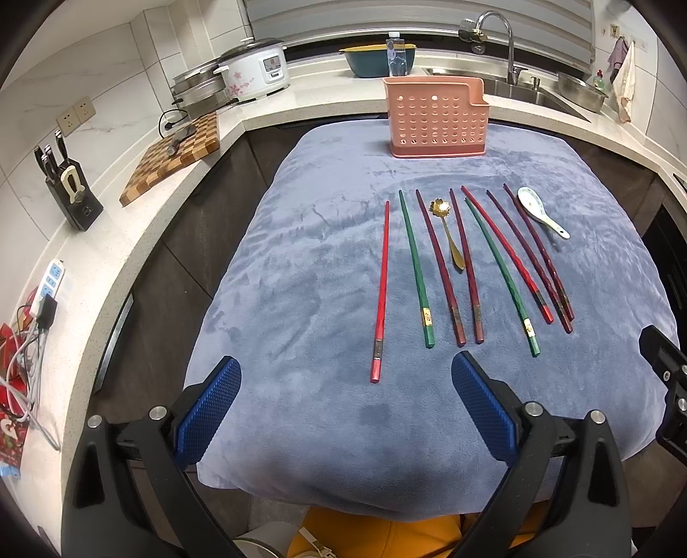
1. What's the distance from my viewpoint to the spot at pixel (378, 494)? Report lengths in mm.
About 160 mm from the camera.
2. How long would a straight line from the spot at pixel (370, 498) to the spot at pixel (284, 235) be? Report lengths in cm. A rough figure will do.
It's about 32 cm.
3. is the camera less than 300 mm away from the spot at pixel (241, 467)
Yes
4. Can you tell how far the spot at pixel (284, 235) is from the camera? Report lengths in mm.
It's 352 mm away.
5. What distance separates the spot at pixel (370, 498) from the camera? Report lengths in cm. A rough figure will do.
Approximately 16 cm.
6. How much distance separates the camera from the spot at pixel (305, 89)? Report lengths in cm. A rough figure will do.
The spot at pixel (305, 89) sits about 72 cm away.
